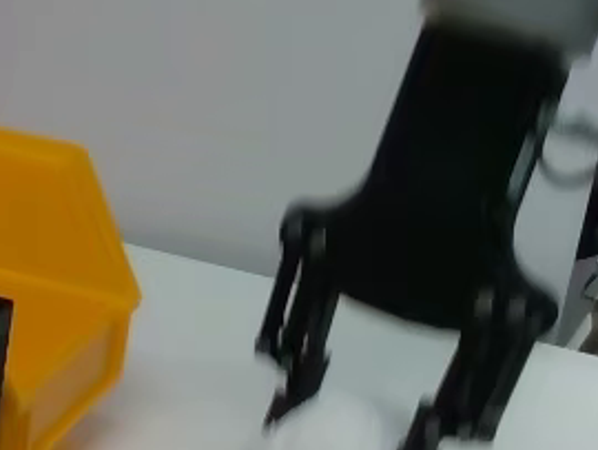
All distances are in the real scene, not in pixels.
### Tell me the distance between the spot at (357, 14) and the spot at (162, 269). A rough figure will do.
approx. 0.20 m

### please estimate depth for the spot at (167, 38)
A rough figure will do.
approx. 0.86 m

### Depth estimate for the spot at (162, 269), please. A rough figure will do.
approx. 0.83 m

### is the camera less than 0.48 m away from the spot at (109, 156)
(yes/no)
no

